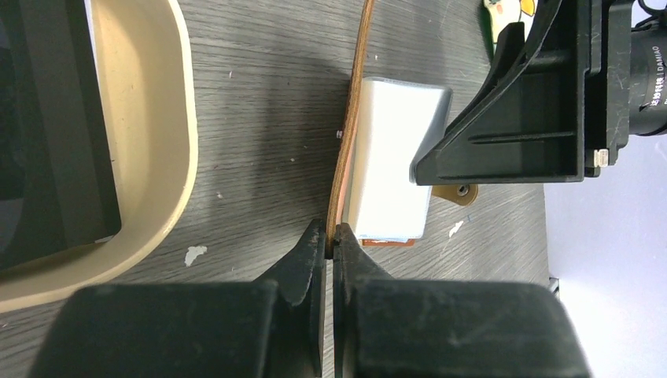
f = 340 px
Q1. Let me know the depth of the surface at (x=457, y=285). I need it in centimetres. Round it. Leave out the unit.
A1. 3

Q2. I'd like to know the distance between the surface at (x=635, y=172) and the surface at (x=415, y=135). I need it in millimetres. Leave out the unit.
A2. 438

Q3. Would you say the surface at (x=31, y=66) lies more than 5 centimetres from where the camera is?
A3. Yes.

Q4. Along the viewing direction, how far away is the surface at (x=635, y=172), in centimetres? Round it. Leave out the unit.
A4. 45

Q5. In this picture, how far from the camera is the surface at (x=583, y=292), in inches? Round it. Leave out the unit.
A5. 20

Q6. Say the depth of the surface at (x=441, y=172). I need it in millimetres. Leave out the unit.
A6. 191

